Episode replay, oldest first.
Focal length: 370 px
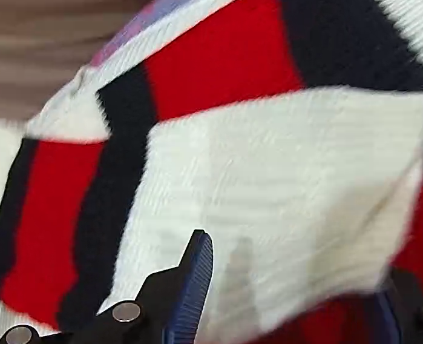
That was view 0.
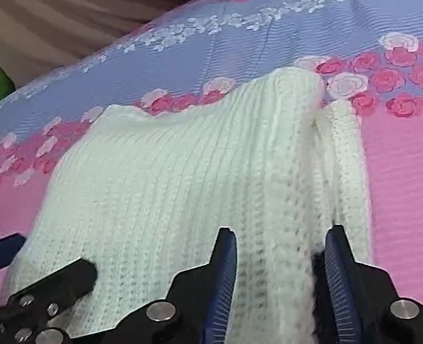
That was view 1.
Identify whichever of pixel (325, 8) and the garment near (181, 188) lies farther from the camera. Pixel (325, 8)
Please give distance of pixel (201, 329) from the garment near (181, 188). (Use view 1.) 11.8 centimeters
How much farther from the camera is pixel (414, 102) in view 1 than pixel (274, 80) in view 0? 8.4 centimeters
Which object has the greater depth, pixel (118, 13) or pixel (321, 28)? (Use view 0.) Pixel (118, 13)
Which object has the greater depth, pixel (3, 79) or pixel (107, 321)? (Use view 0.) Pixel (3, 79)
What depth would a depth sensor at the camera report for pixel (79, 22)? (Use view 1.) 70.6 centimeters
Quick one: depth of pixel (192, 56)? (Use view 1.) 47.7 centimeters
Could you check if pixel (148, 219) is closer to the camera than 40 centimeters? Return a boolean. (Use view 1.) True
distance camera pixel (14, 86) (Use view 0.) 50.1 centimeters
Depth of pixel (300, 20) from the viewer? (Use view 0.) 18.4 centimeters
